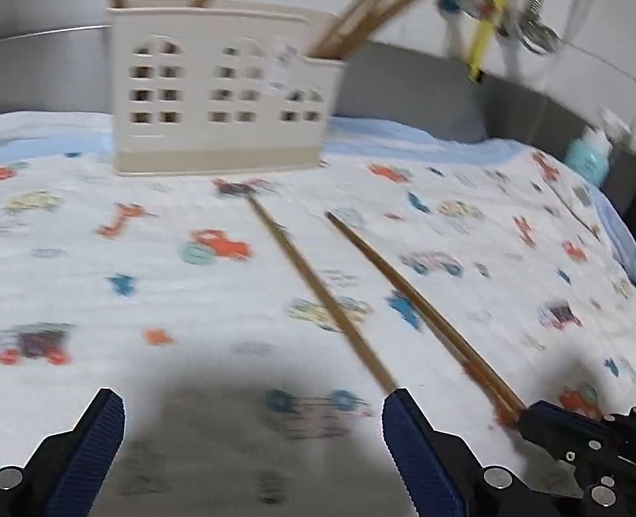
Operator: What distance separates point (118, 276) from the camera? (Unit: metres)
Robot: 0.222 m
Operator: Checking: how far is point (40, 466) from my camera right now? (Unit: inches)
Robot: 2.4 in
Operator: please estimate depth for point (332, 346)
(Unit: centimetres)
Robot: 22.2 cm
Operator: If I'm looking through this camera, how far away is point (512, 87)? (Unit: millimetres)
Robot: 540 mm
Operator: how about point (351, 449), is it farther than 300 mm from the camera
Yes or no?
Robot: No
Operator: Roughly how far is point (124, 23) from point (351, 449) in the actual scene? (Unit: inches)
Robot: 11.7 in
